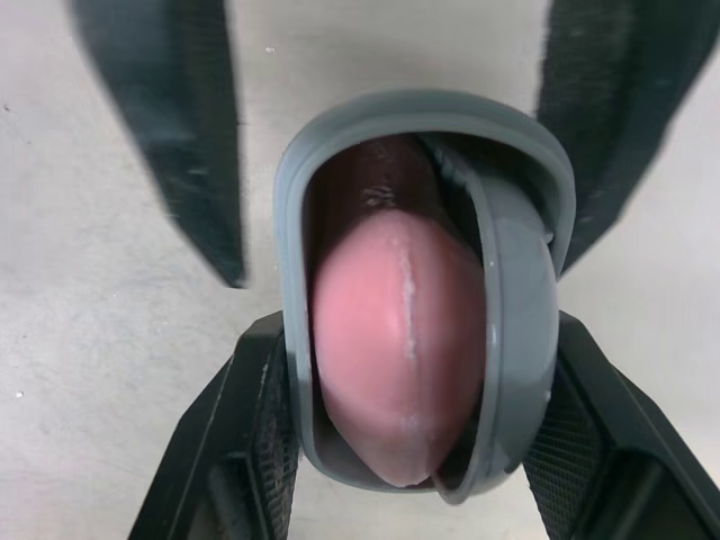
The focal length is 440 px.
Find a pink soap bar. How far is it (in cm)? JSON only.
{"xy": [398, 295], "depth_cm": 5.5}
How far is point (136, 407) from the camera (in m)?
0.138
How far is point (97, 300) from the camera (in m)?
0.134
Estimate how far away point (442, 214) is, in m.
0.064
